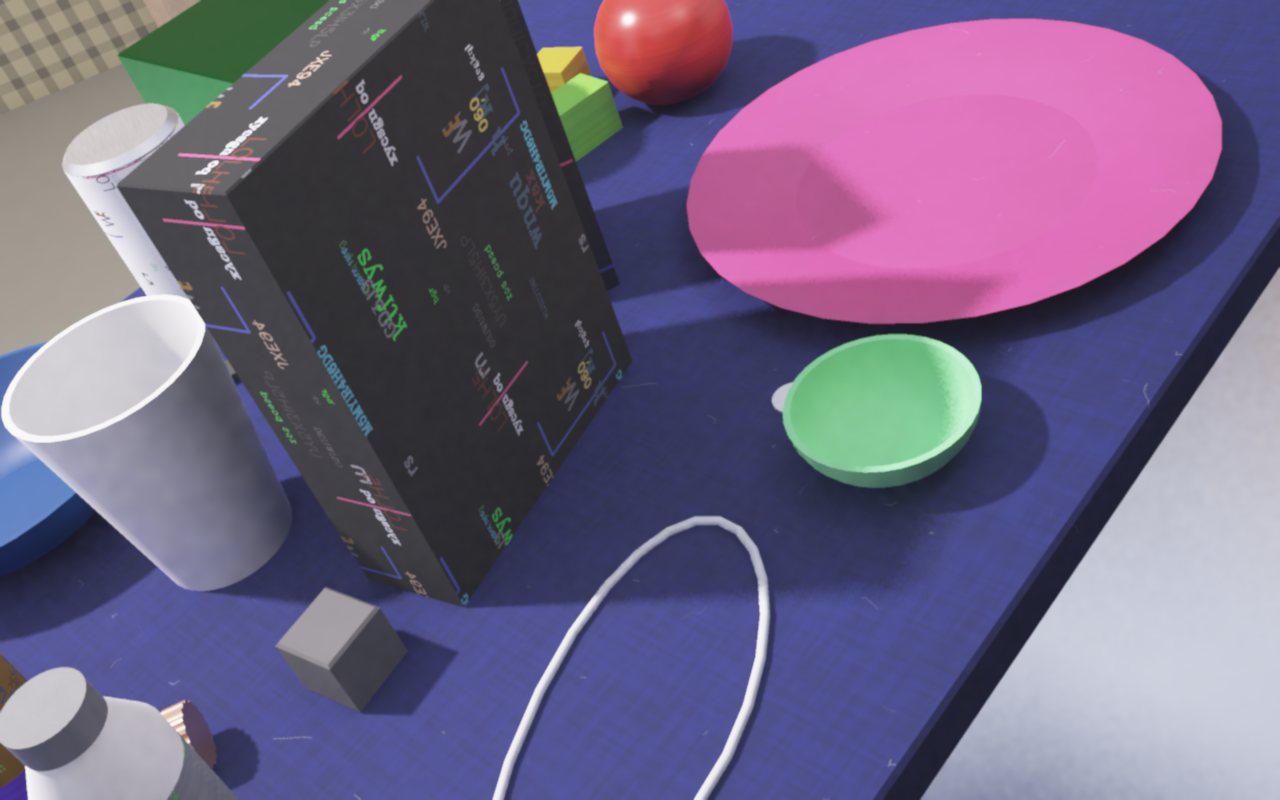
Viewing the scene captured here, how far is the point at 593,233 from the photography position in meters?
0.657

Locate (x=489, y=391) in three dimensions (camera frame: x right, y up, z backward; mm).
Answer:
(-62, 4, -537)

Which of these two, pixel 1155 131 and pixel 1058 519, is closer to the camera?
pixel 1058 519

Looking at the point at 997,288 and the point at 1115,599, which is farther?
the point at 1115,599

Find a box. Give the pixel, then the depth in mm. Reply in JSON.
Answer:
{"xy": [394, 277], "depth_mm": 479}

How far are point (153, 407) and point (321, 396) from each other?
9.2 centimetres

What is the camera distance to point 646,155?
0.769 meters

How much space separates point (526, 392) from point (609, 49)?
29.2cm

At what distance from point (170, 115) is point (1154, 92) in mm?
511

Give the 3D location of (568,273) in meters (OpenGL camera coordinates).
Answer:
(-0.032, 0.056, -0.574)

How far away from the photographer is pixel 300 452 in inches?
20.17

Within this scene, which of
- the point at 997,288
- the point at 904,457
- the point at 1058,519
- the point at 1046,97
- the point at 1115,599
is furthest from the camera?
the point at 1115,599

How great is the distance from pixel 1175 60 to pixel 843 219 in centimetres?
18.6

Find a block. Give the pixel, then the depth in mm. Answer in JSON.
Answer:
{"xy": [342, 648], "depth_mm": 503}

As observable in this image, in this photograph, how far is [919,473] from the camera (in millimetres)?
503

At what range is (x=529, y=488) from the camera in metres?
0.572

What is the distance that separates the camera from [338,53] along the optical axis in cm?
46.3

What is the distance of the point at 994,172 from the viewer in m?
0.657

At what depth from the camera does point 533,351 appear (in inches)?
22.04
